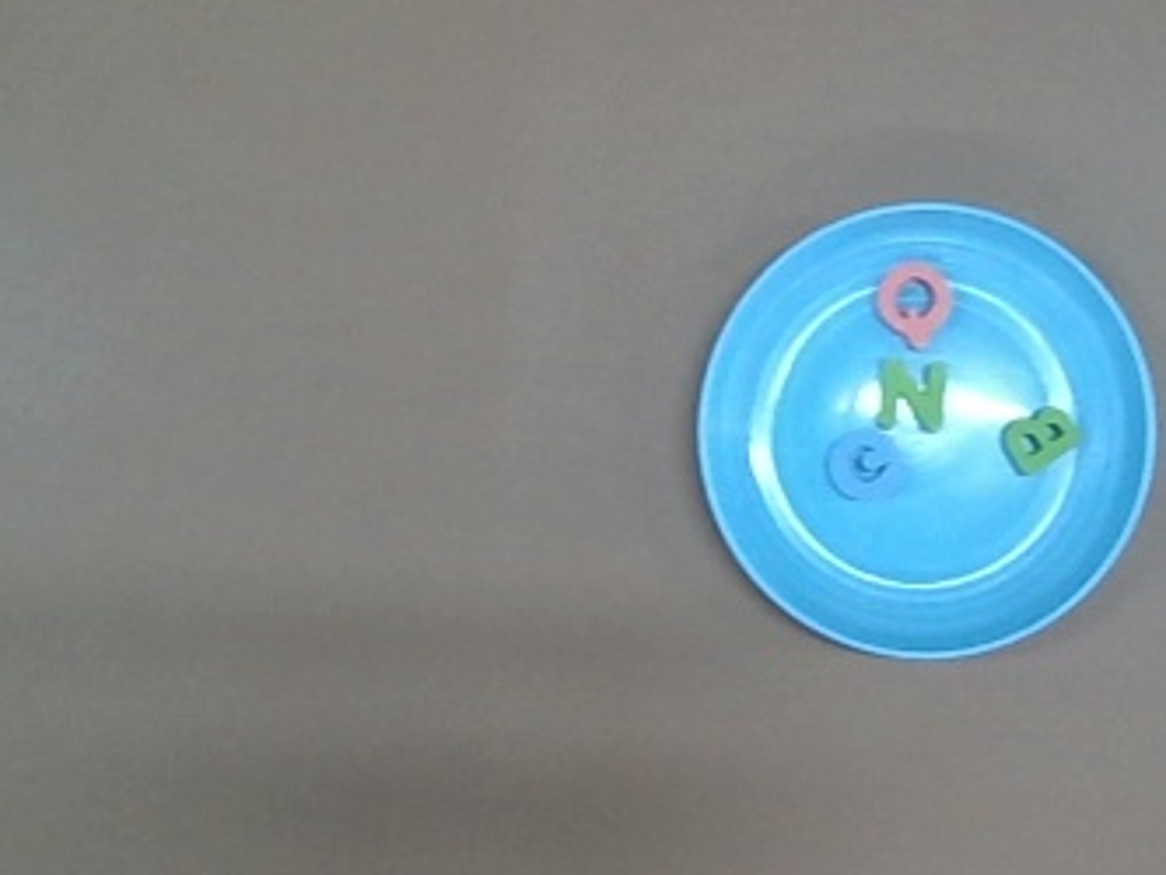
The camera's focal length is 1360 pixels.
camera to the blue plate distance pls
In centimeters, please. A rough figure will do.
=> 61
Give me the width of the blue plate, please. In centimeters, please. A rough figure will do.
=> 20
